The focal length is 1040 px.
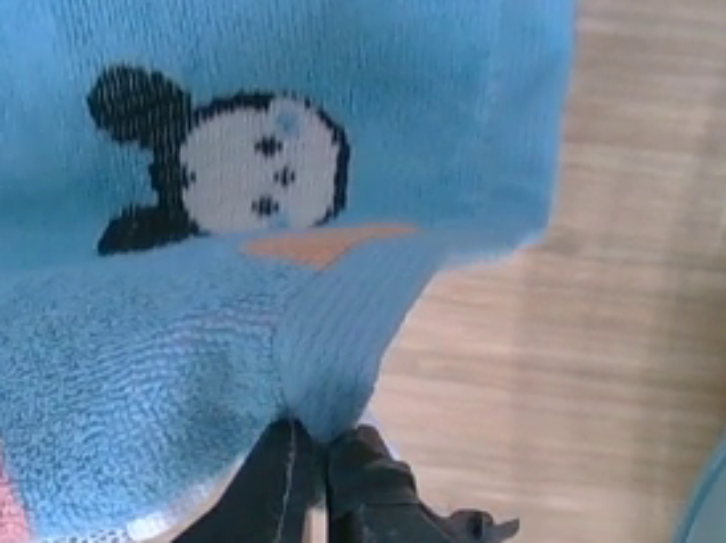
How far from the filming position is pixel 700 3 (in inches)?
7.99

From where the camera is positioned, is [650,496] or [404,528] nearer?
[404,528]

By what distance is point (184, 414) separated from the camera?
0.499 feet

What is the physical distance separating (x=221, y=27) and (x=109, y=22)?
0.076 feet

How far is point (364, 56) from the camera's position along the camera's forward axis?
8.41 inches

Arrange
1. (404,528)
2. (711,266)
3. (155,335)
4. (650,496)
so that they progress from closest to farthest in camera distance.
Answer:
1. (404,528)
2. (155,335)
3. (711,266)
4. (650,496)

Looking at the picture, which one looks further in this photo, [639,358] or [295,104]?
[639,358]

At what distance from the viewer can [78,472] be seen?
15.9cm

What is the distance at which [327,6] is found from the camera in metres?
0.208

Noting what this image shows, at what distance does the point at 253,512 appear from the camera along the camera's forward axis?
0.335 feet

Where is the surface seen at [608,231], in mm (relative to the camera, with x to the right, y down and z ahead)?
(54, -9, 232)

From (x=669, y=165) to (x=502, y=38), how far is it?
1.81 inches

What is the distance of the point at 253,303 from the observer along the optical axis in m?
0.152

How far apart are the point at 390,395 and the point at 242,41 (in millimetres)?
99

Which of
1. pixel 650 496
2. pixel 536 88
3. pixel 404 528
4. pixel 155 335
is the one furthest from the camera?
pixel 650 496

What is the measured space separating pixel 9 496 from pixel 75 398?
0.021m

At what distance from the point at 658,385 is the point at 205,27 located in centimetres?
13.6

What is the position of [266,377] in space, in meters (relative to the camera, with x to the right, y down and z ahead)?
(-0.014, 0.015, 0.147)

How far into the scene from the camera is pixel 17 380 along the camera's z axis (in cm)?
16.6

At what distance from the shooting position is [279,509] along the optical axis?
0.103 metres

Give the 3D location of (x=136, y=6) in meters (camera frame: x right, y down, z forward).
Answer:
(-0.046, -0.054, 0.211)

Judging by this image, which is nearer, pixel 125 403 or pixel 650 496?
pixel 125 403
